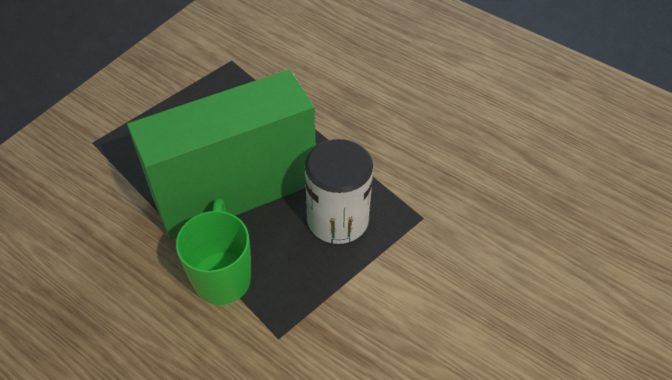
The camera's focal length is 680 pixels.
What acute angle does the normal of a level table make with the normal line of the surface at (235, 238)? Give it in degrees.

86°

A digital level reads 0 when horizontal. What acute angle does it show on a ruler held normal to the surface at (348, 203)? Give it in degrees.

0°

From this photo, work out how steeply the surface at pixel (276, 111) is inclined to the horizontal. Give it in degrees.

0°

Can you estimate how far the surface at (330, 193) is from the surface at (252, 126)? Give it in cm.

11.0 centimetres

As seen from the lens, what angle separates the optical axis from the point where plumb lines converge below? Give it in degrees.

37°

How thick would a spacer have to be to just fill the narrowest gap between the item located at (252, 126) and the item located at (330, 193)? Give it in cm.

2.3 centimetres

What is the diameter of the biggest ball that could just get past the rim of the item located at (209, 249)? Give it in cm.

7.1 centimetres

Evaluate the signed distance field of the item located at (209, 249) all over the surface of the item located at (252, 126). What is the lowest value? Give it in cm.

0.9 centimetres

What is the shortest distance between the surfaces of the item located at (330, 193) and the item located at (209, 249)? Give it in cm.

8.0 centimetres

